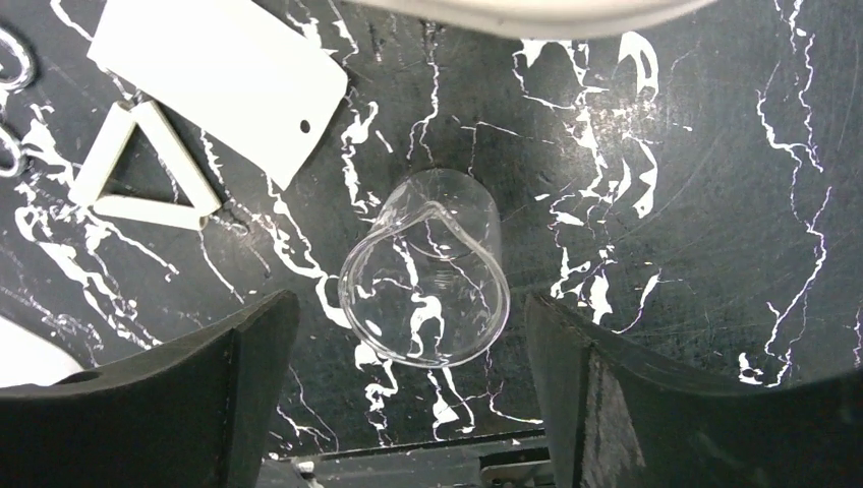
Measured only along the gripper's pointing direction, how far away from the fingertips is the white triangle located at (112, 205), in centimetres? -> I'd say 7.6 centimetres.
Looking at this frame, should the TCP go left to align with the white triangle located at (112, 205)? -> yes
